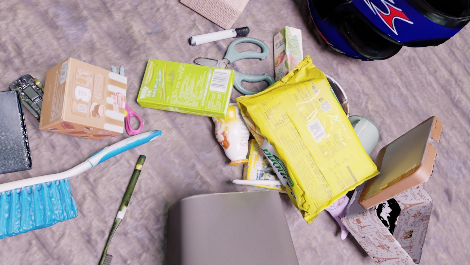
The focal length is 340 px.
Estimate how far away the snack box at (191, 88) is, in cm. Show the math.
Edge pixels: (141, 81), (231, 93)
Real span across the view ≈ 15.8 cm
Span in pixels = √((231 - 141)² + (93 - 81)²) = 91 px
Distance from the camera = focal length × real span / span in pixels = 340 × 15.8 / 91 = 59.0 cm
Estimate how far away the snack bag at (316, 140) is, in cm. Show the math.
Edge pixels: (276, 82), (343, 196)
Real span across the view ≈ 22.3 cm
Span in pixels = √((343 - 276)² + (196 - 82)²) = 132 px
Distance from the camera = focal length × real span / span in pixels = 340 × 22.3 / 132 = 57.4 cm
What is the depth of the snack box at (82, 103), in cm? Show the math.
Edge pixels: (42, 98), (125, 98)
Real span across the view ≈ 12.6 cm
Span in pixels = 125 - 42 = 83 px
Distance from the camera = focal length × real span / span in pixels = 340 × 12.6 / 83 = 51.6 cm
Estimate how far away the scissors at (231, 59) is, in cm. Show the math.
Edge pixels: (194, 60), (274, 82)
Real span across the view ≈ 16.6 cm
Span in pixels = √((274 - 194)² + (82 - 60)²) = 83 px
Distance from the camera = focal length × real span / span in pixels = 340 × 16.6 / 83 = 68.0 cm
